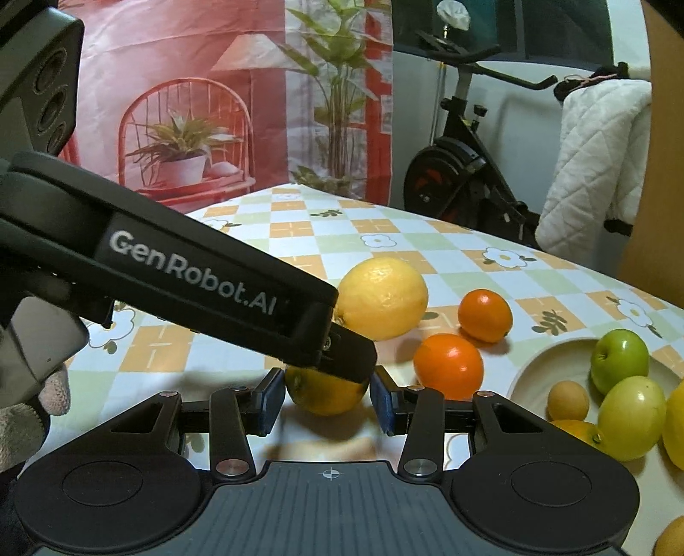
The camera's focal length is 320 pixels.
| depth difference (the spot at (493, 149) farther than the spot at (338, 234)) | 0.794m |
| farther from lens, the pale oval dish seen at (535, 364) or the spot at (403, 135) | the spot at (403, 135) |
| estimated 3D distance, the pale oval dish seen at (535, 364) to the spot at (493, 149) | 1.389m |
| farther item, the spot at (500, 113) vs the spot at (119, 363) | the spot at (500, 113) |
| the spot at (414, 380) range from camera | 0.189m |
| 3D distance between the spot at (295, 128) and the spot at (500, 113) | 0.918m |
